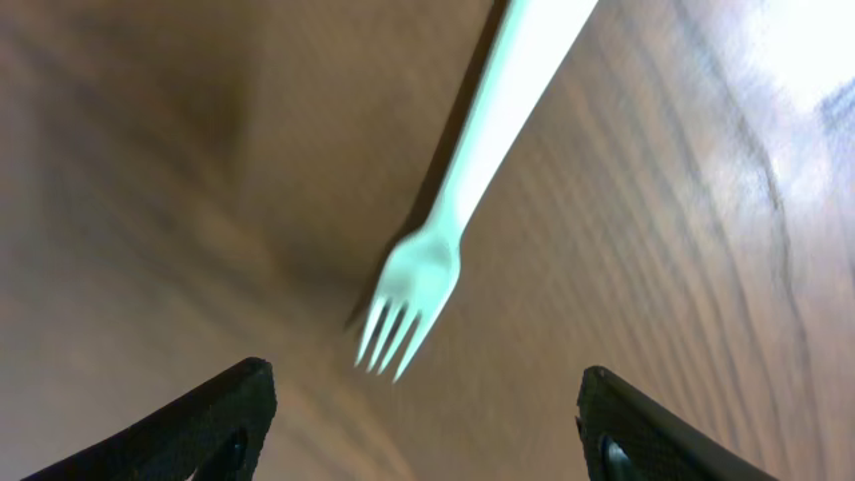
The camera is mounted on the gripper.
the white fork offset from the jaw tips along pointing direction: 65 millimetres
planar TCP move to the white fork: Right: 33 millimetres; up: 76 millimetres
